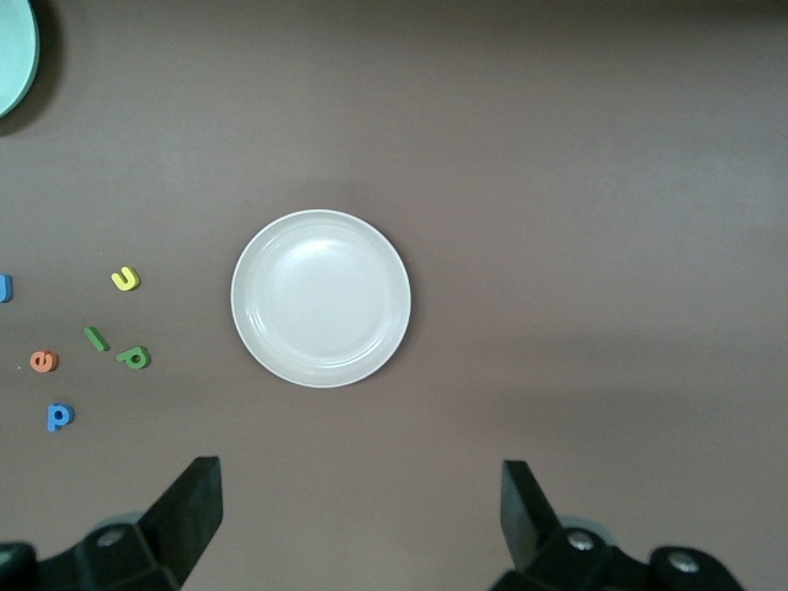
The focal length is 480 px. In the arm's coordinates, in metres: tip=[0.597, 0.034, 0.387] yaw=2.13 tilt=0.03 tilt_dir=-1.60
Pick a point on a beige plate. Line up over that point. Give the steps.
Beige plate: pixel (321, 299)
Where the gripper would land: (391, 316)
Offset right in the picture ≈ -0.079 m
Offset up in the picture ≈ 0.019 m
Picture right, in the arm's axes = (cos(yaw), sin(yaw)) = (cos(2.13), sin(2.13)) = (-0.531, 0.848)
Picture up, in the arm's axes = (-sin(yaw), cos(yaw)) = (-0.848, -0.531)
Move = offset right · picture right + offset up · picture up = -0.079 · (-0.531, 0.848) + 0.019 · (-0.848, -0.531) = (0.026, -0.077) m
Target = tip + move = (0.597, 0.034) + (0.026, -0.077) = (0.623, -0.043) m
Length of the move = √(0.026² + (-0.077)²) = 0.081 m
Lined up already (within 0.02 m)? 0.081 ≥ 0.02, so no
